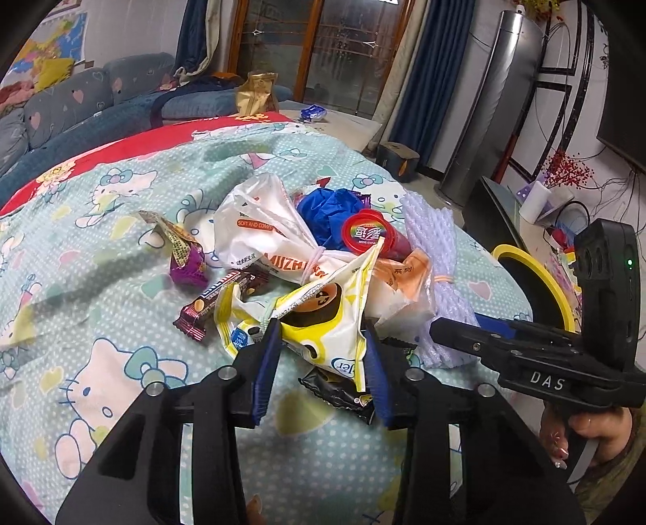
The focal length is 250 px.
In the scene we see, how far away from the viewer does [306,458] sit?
0.103 m

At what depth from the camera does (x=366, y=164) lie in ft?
1.186

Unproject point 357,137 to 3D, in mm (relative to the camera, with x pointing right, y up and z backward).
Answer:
(169, 588, -1029)

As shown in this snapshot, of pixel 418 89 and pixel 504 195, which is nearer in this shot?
pixel 504 195

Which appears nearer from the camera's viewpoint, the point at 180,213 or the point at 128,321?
the point at 128,321

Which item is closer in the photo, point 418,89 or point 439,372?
point 439,372

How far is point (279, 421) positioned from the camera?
11.6 centimetres

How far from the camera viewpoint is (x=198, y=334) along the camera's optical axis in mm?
130

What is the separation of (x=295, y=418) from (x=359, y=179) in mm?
297

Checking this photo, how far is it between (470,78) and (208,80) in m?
2.182

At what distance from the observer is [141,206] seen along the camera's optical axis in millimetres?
206

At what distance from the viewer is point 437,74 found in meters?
1.323

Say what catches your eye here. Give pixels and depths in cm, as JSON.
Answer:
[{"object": "Hello Kitty bedspread", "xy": [121, 364], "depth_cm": 11.2}]

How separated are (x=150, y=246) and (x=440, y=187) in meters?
2.037

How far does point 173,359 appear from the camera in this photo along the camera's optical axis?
12.6 centimetres

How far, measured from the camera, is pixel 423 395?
0.064 meters

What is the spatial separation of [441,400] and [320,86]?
2617 mm

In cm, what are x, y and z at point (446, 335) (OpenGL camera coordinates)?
(7.8, -4.3, -13.6)
